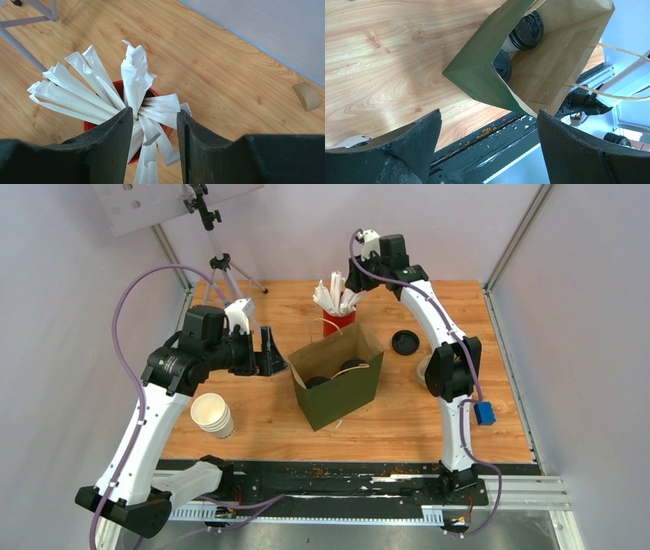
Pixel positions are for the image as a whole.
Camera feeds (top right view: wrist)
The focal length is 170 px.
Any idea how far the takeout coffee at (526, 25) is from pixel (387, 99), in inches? about 13.2 inches
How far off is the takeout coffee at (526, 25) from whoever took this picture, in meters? about 0.336 meters
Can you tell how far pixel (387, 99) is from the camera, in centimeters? about 35.6 centimeters
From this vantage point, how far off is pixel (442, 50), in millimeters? about 403 millimeters
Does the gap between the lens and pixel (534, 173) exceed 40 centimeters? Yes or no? yes
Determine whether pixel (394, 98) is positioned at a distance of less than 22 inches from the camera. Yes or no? yes
